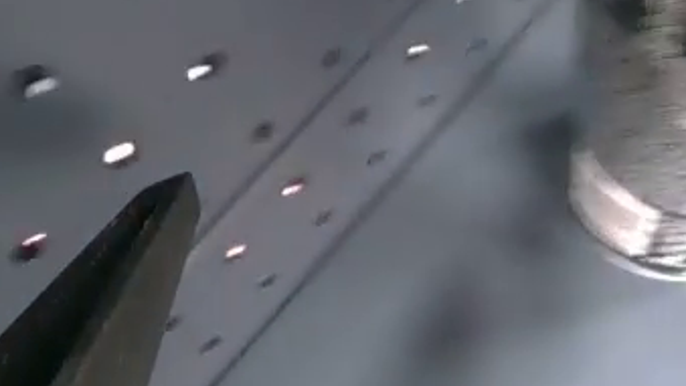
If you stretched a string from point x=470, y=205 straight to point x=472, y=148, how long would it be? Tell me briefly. I'd say 2 centimetres.
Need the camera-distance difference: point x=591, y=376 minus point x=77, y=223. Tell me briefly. The gap is 4 centimetres.
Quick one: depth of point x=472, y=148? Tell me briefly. Estimated at 22 centimetres.
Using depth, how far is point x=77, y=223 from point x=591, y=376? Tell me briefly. approx 13 centimetres
